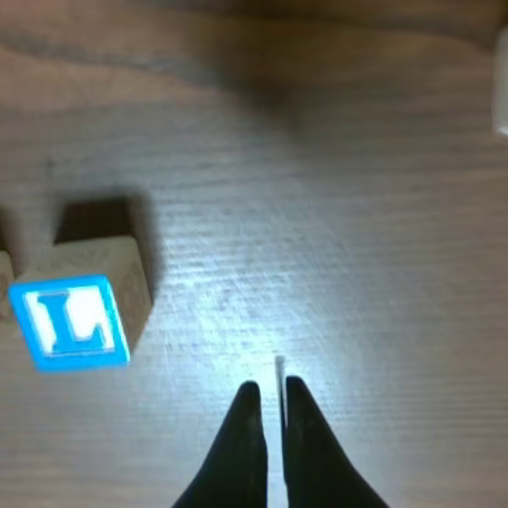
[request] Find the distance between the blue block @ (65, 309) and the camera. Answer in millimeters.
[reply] Roughly 130 mm.
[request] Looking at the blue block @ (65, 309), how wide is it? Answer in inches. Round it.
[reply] The blue block @ (65, 309): about 1 in.
